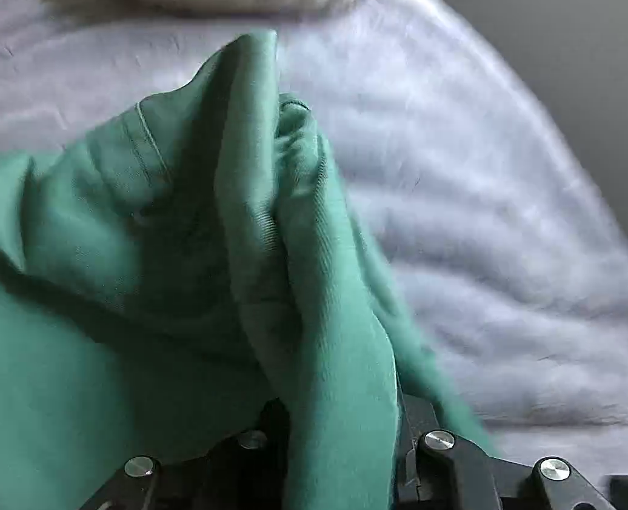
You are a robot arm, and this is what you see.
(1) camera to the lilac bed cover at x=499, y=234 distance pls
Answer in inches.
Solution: about 11.0 in
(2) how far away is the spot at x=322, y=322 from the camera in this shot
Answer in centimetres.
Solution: about 8.7 cm
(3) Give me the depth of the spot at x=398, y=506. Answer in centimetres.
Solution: about 6.6 cm
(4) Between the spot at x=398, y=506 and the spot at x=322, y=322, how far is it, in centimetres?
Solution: about 4.6 cm
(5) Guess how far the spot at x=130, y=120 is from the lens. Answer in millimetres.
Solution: about 148 mm
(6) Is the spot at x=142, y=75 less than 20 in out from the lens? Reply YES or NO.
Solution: YES
